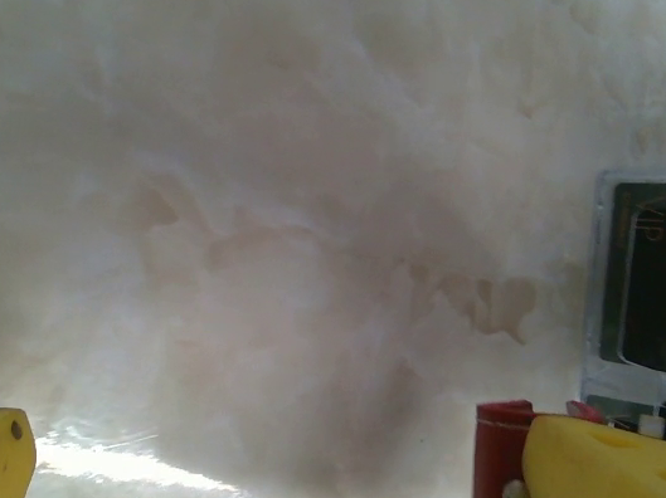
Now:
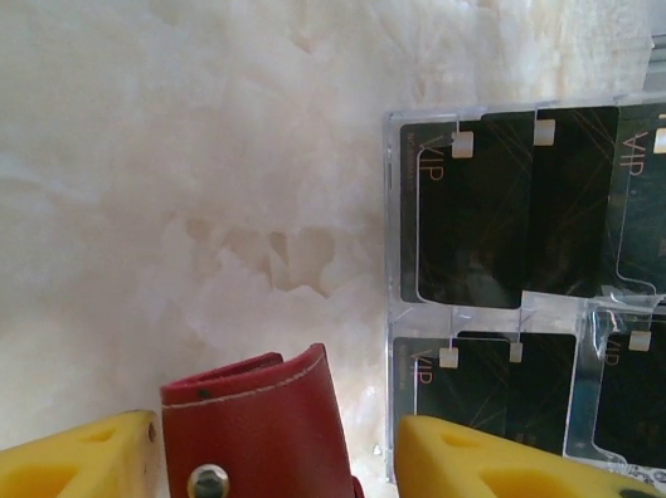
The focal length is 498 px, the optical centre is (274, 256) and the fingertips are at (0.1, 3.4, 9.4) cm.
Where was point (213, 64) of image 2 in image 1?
[448, 134]
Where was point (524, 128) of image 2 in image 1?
out of view
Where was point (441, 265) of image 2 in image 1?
[650, 328]
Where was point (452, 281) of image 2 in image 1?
[663, 346]
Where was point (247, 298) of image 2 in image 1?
[451, 337]
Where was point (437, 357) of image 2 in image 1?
[636, 423]
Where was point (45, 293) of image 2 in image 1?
[305, 316]
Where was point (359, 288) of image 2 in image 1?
[555, 340]
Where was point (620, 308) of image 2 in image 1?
out of view
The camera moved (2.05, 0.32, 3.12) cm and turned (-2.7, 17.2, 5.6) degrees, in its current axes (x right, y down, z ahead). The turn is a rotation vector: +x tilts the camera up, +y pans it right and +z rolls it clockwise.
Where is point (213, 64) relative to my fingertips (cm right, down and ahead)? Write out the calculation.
Match in image 1: (448, 134)
Lens distortion: small
Corrected for the turn = (448, 134) rotated by (2.7, -17.2, -5.6) degrees = (280, 107)
Shift in x = 280 - 213 = 67 px
Pixels from centre = 280 - 274 = 6 px
Depth = (focal length · move right - pixels from centre · move ahead) / shift = (498 · 2.05 - 6 · 3.12) / 67 = (1020.9 - 18.72) / 67 = 1002.18 / 67 = 15.0 cm
Right of the camera = (x - centre x) · depth / focal length = (213 - 274) · 15.0 / 498 = -1.8 cm
Down from the camera = (y - centre y) · depth / focal length = (64 - 256) · 15.0 / 498 = -5.8 cm
Offset = (right, down, depth) - fingertips = (-1.8, -5.8, 15.0) - (0.1, 3.4, 9.4) = (-1.9, -9.2, 5.6) cm
Between the fingers? no
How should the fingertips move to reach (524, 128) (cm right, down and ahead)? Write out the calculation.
Match in image 1: out of view, so can't triangulate
Depth by eye ≈ 20.4 cm
Right of the camera = (x - centre x) · depth / focal length = (524 - 274) · 20.4 / 498 = 10.2 cm
Down from the camera = (y - centre y) · depth / focal length = (128 - 256) · 20.4 / 498 = -5.2 cm
Offset = (right, down, depth) - fingertips = (10.2, -5.2, 20.4) - (0.1, 3.4, 9.4) = (10.1, -8.6, 11.0) cm
Between the fingers? no
